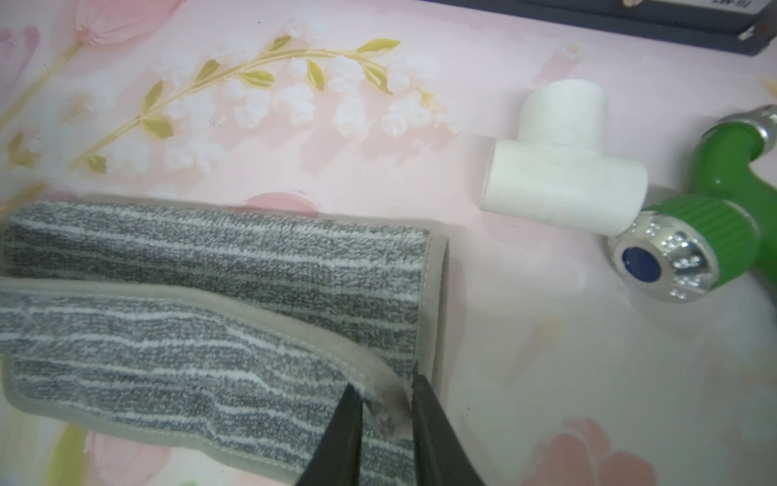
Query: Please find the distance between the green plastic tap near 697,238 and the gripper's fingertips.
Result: 12.6 cm in a straight line.
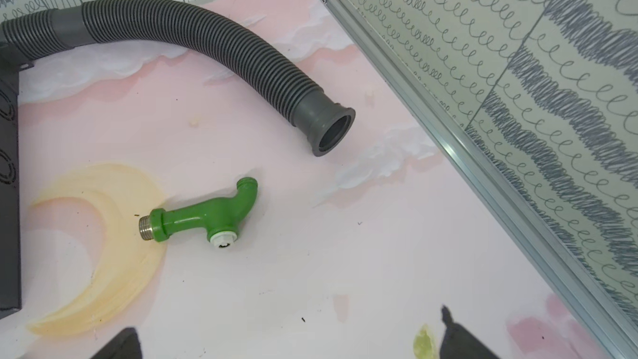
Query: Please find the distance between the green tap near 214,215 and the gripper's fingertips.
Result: 19.3 cm in a straight line.
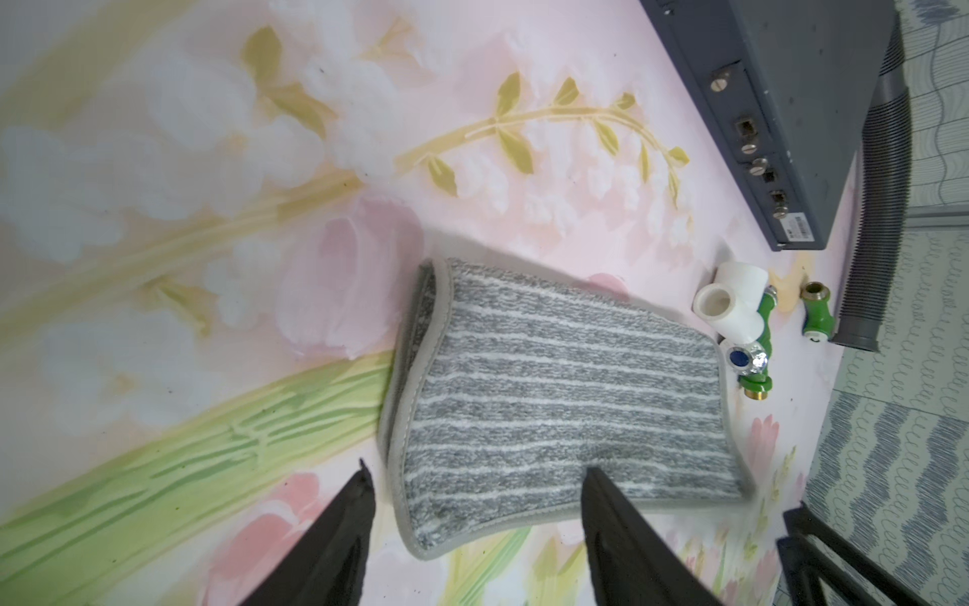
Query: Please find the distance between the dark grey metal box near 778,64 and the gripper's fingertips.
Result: 34.9 cm in a straight line.
